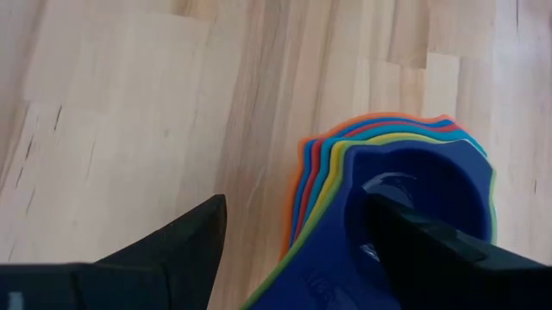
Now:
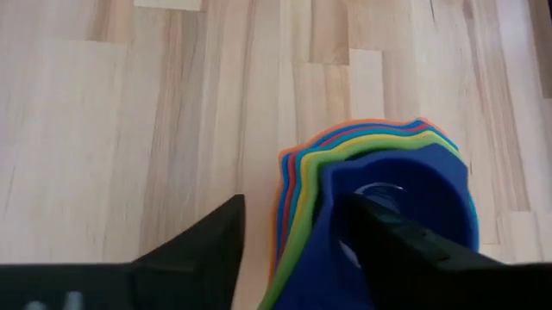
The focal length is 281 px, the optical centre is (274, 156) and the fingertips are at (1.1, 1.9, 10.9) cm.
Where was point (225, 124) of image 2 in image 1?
[302, 112]
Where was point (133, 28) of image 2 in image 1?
[217, 5]
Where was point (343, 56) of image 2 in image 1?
[421, 58]
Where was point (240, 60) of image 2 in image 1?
[320, 50]
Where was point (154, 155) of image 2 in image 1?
[229, 135]
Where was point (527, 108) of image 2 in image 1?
out of view
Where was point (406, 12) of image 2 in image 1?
[489, 21]
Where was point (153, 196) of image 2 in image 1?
[225, 176]
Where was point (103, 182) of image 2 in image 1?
[177, 158]
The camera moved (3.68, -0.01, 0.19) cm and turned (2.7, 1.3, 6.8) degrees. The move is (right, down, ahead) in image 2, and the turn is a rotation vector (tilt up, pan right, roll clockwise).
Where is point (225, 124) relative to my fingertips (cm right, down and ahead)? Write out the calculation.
Same point in image 1: (302, 112)
Lens distortion: small
Corrected for the turn = (302, 112) rotated by (-2.7, -1.3, -6.8) degrees = (291, 123)
Parallax in x = 291 - 225 = 66 px
Pixels from centre = 291 - 274 = 17 px
Depth = (focal length × move right - pixels from centre × move ahead) / parallax = (281 × 3.68 - 17 × 0.19) / 66 = (1034.08 - 3.23) / 66 = 1030.85 / 66 = 15.6 cm
Right of the camera = (x - centre x) × depth / focal length = (225 - 274) × 15.6 / 281 = -2.7 cm
Down from the camera = (y - centre y) × depth / focal length = (124 - 156) × 15.6 / 281 = -1.8 cm
Offset = (right, down, depth) - fingertips = (-2.7, -1.8, 15.6) - (1.1, 1.9, 10.9) = (-3.8, -3.7, 4.7) cm
Between the fingers? no
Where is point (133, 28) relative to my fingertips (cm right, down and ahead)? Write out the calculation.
Same point in image 1: (217, 5)
Lens distortion: small
Corrected for the turn = (217, 5) rotated by (-2.7, -1.3, -6.8) degrees = (195, 29)
Parallax in x = 195 - 133 = 62 px
Pixels from centre = 195 - 274 = -79 px
Depth = (focal length × move right - pixels from centre × move ahead) / parallax = (281 × 3.68 - (-79) × 0.19) / 62 = (1034.08 - (-15.01)) / 62 = 1049.09 / 62 = 16.9 cm
Right of the camera ≈ -8.7 cm
Down from the camera ≈ -7.8 cm
Offset = (right, down, depth) - fingertips = (-8.7, -7.8, 16.9) - (1.1, 1.9, 10.9) = (-9.8, -9.7, 6.0) cm
Between the fingers? no
